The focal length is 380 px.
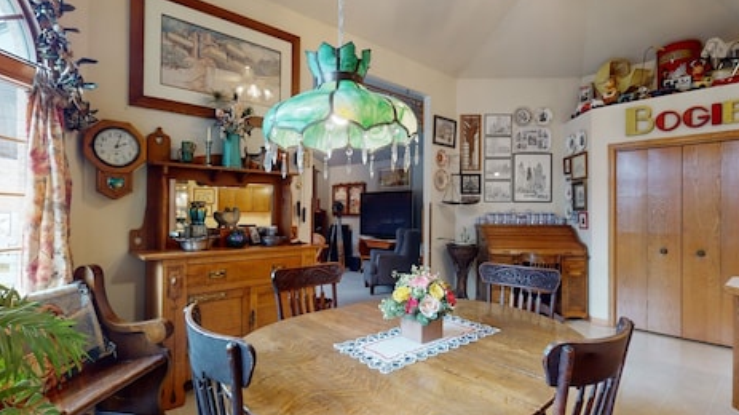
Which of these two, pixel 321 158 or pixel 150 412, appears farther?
pixel 321 158

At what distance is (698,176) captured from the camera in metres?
3.61

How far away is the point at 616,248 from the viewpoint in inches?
161

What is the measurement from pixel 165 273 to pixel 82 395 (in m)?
0.74

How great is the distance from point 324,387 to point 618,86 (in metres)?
4.72

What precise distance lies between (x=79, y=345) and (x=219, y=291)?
1.65 m

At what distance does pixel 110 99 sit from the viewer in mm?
2599

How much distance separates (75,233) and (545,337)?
109 inches

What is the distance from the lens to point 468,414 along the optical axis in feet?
3.35

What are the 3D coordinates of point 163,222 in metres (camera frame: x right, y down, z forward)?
(-1.43, 0.11, 2.70)

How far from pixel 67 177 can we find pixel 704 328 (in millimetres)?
5329

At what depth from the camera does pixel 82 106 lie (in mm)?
2330

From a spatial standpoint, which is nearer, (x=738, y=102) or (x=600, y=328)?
(x=738, y=102)

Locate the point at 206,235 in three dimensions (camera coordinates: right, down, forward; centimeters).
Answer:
(-114, 20, 270)

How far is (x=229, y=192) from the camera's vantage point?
10.1ft

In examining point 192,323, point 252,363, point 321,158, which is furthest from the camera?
point 321,158

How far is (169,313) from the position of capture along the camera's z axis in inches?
95.0

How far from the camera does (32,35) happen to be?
7.38 ft

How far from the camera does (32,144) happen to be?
7.01 feet

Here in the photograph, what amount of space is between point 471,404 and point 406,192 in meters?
6.02

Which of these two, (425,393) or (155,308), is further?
(155,308)

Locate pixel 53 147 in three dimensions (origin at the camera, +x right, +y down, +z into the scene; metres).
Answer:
(-1.77, -0.33, 2.19)

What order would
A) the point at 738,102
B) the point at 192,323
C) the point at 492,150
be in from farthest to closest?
the point at 492,150 > the point at 738,102 > the point at 192,323
